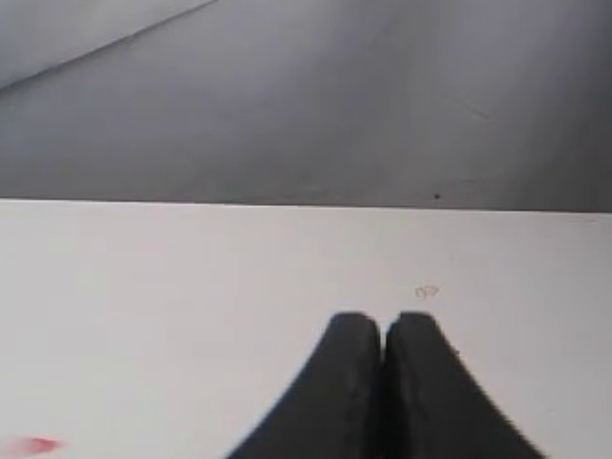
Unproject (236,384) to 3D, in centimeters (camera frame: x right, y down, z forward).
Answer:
(-3.6, 8.1, 48.4)

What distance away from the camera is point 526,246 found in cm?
62.3

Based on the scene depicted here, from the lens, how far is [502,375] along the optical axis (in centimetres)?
49.1

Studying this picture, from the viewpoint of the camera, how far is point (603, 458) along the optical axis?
432 millimetres

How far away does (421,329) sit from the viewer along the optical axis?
0.11 meters

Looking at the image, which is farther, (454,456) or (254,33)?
(254,33)

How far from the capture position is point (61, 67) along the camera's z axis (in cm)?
68.7

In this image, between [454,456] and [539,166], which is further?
[539,166]

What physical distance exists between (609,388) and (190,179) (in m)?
0.38

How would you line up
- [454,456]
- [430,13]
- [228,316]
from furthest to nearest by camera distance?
1. [430,13]
2. [228,316]
3. [454,456]

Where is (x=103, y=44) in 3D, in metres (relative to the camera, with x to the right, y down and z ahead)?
(-0.149, -0.137, 0.675)

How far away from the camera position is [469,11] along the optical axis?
66.7 cm

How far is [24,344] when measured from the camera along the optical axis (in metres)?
0.52

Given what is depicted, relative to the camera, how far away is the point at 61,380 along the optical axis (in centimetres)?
49.0

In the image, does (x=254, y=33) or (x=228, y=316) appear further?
(x=254, y=33)

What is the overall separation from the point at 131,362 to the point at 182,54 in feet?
0.89

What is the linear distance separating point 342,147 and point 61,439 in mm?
348

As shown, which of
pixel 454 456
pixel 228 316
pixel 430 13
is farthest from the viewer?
pixel 430 13

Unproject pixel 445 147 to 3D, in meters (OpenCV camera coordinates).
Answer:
(0.112, -0.066, 0.720)

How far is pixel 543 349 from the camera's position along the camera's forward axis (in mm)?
512

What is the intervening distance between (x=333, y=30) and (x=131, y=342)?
0.941 ft

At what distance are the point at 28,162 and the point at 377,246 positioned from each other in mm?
292

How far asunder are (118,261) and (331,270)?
0.14 metres
